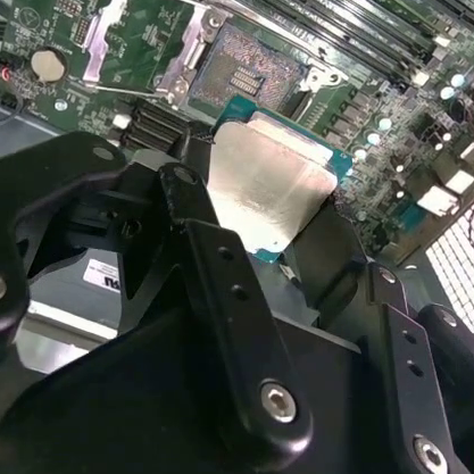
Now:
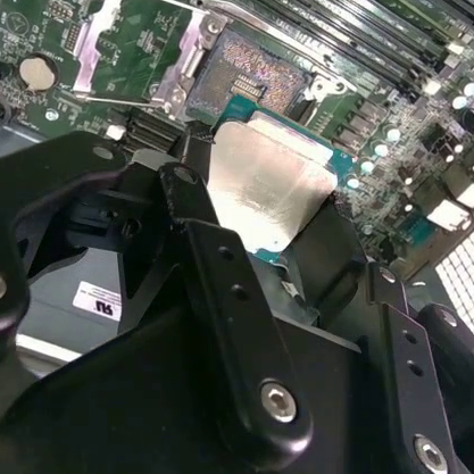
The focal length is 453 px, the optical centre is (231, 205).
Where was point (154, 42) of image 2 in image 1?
[158, 36]
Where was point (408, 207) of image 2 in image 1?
[400, 194]
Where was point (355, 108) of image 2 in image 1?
[348, 99]
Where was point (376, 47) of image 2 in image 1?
[368, 40]
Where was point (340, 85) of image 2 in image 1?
[334, 77]
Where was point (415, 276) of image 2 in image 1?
[407, 260]
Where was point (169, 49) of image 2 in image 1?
[173, 42]
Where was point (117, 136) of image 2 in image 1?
[123, 125]
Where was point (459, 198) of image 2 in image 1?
[448, 184]
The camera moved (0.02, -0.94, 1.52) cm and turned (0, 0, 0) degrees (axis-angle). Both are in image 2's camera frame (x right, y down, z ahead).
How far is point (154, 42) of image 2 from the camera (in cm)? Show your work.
Same point in image 1: (158, 36)
Lens distortion: small
Corrected for the turn = (158, 36) rotated by (0, 0, 0) degrees = (158, 36)
Parallax in y = 36 − 42 = -6 px, too small to triangulate
Depth by eye ≈ 25.6 cm
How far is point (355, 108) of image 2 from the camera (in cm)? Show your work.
Same point in image 1: (348, 99)
Lens distortion: small
Corrected for the turn = (348, 99) rotated by (0, 0, 0) degrees = (348, 99)
Parallax in y = 99 − 108 = -9 px, too small to triangulate
Depth by eye ≈ 27.6 cm
